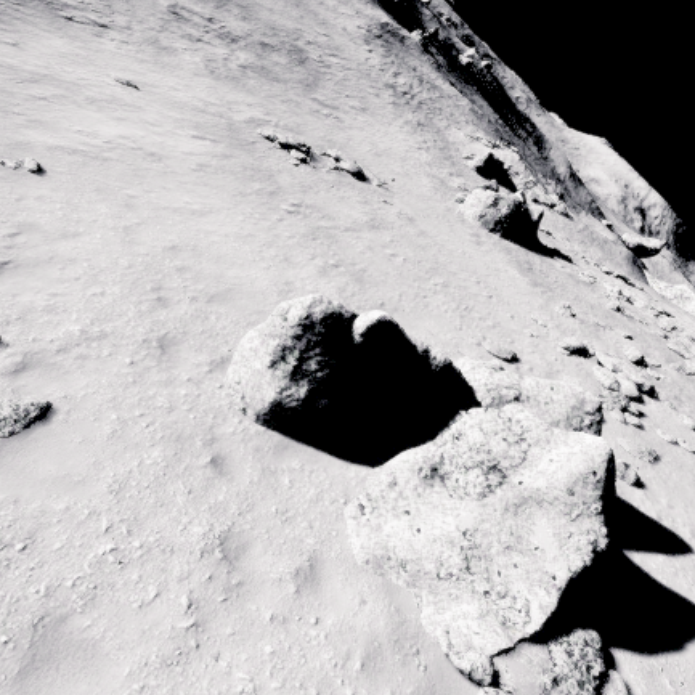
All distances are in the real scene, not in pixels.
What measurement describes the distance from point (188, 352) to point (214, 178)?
32.3 ft

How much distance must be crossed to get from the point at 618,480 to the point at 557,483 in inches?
195

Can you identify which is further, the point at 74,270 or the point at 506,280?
the point at 506,280

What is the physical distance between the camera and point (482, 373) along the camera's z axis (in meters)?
9.50

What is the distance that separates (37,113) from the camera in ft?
50.2

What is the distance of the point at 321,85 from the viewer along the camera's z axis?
148ft

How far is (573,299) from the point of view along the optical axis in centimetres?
2342

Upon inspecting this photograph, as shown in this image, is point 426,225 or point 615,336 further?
point 426,225

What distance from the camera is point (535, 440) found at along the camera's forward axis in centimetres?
804

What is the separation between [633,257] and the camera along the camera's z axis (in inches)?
2079

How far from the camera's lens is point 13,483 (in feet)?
20.9

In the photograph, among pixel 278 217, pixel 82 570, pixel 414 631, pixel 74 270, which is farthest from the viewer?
pixel 278 217

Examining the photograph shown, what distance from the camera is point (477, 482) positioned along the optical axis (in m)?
8.02

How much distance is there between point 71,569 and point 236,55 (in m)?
39.9

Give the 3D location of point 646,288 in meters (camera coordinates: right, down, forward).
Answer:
(25.87, -5.25, 44.00)

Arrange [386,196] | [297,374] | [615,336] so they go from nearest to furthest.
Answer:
[297,374], [615,336], [386,196]

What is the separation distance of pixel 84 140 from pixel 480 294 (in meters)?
13.9

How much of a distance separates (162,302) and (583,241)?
151ft

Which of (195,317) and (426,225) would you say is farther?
(426,225)

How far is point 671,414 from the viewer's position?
51.6ft

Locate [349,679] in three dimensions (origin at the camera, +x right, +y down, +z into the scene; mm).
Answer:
(23, 3809, 6070)

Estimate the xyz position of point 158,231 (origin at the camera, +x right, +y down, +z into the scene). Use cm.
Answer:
(-471, -291, 1275)

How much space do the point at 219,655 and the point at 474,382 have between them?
5877 mm
